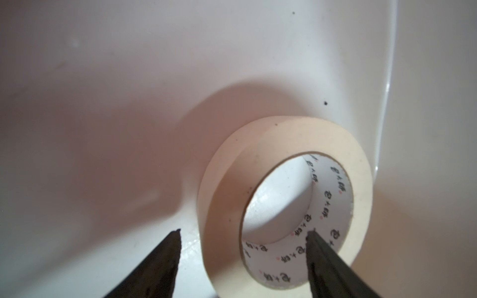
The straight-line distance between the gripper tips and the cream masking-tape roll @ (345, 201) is 75 mm.
